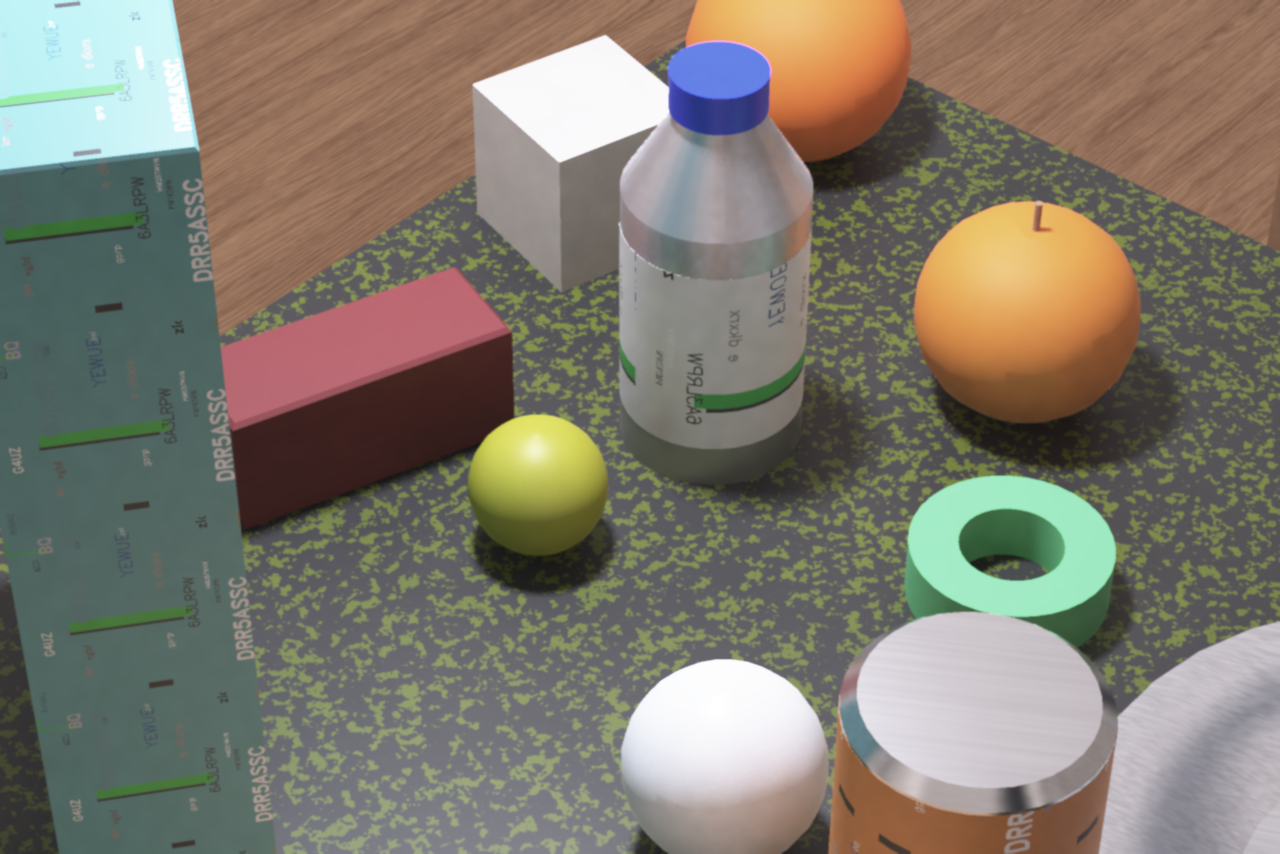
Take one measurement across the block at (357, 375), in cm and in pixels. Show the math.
Actual span ~ 5.5 cm
Endpoints: (334, 308), (391, 474)
Span in the image = sqrt((391 - 334)**2 + (474 - 308)**2) = 176 px
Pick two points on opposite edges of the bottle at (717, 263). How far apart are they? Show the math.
Actual span ~ 5.7 cm
Endpoints: (620, 263), (809, 263)
Span in the image = 809 - 620 = 189 px
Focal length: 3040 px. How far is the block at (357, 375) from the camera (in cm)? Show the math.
Depth = focal length * actual span / span in the image = 3040 * 5.5 / 176 = 95.0 cm
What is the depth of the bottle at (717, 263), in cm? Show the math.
Depth = focal length * actual span / span in the image = 3040 * 5.7 / 189 = 91.7 cm
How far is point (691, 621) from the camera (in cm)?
91.1
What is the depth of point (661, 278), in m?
0.910
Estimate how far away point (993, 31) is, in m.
2.800
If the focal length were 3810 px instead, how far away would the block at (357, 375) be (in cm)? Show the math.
Depth = focal length * actual span / span in the image = 3810 * 5.5 / 176 = 119.1 cm
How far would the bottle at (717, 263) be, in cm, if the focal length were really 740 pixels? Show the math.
Depth = focal length * actual span / span in the image = 740 * 5.7 / 189 = 22.3 cm
